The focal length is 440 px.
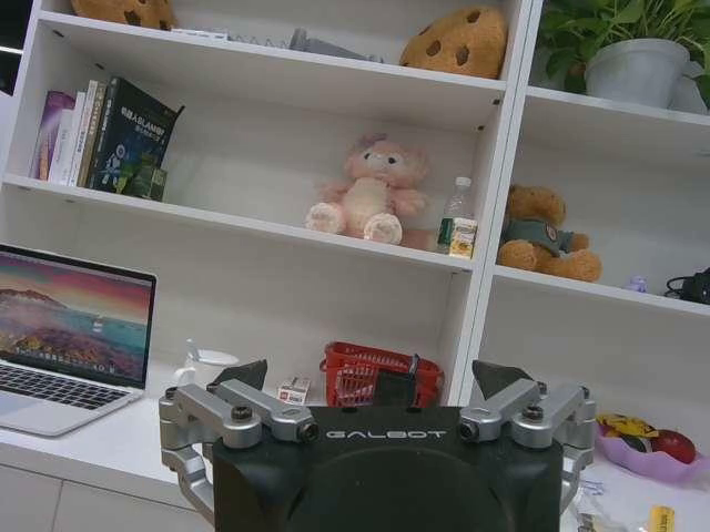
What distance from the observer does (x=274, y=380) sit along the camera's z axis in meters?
1.026

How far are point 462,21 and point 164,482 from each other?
1000 mm

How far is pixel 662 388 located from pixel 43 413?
122.3 centimetres

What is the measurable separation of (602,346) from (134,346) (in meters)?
1.004

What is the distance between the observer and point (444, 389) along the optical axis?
865 millimetres

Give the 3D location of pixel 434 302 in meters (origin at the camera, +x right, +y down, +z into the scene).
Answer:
(0.202, 0.078, 1.047)

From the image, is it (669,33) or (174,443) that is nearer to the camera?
(174,443)

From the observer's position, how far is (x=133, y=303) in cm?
71.3

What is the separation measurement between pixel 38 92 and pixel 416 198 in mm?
840

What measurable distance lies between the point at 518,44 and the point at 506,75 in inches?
2.36

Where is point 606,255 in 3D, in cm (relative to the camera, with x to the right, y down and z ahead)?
(60.8, -3.4, 102.4)

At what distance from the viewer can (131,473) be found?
0.490 m

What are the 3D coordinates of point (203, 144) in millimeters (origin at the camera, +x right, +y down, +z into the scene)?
(-374, -319, 1099)

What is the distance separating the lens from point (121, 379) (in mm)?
736

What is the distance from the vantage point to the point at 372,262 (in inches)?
41.68

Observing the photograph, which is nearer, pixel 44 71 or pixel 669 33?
pixel 669 33

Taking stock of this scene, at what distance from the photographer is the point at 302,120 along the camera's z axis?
1082 millimetres

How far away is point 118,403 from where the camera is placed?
665 mm

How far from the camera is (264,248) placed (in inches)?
42.38

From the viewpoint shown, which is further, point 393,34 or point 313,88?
point 393,34

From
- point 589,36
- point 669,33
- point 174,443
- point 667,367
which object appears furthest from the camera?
point 667,367

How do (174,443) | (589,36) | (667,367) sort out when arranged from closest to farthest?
(174,443)
(589,36)
(667,367)

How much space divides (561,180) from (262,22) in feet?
2.771
